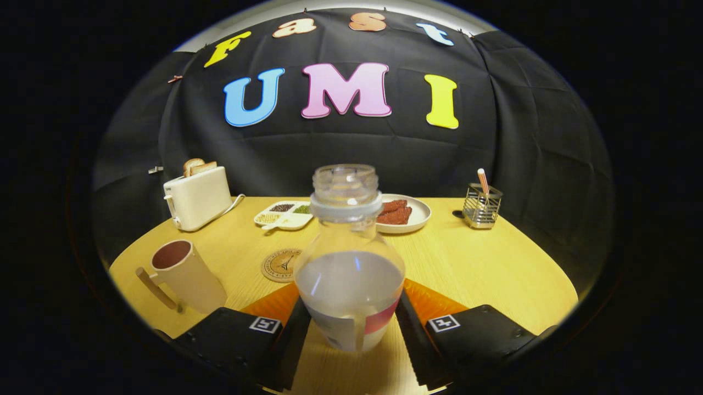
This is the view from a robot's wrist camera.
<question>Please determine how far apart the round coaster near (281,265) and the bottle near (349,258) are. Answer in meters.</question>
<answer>Roughly 0.202 m.</answer>
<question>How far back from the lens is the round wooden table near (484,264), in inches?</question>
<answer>Approximately 9.2 in.</answer>
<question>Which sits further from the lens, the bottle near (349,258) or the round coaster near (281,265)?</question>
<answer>The round coaster, it's more distant.</answer>
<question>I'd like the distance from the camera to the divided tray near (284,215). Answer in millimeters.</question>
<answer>About 424 mm.</answer>
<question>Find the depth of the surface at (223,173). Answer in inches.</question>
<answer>17.7 in from the camera.</answer>
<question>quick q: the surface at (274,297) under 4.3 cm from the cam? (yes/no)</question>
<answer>no</answer>
